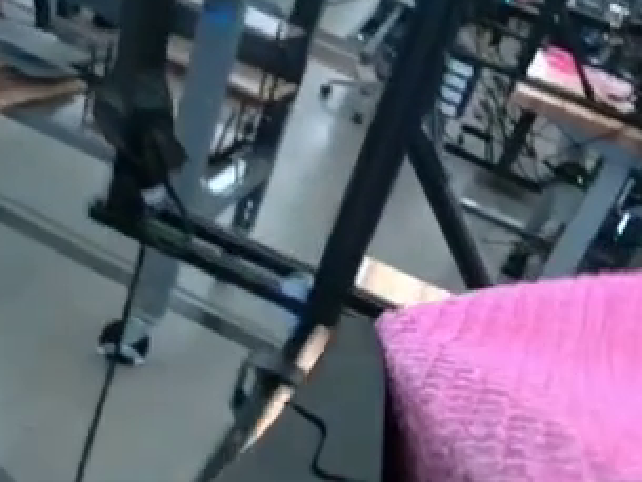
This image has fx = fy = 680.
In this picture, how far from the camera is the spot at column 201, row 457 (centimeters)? 151.6
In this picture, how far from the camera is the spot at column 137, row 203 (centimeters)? 73.9
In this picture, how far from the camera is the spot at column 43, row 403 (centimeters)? 150.8
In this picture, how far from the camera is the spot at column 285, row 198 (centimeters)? 281.1
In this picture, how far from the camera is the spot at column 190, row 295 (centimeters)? 199.8
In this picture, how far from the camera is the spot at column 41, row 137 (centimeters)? 251.3
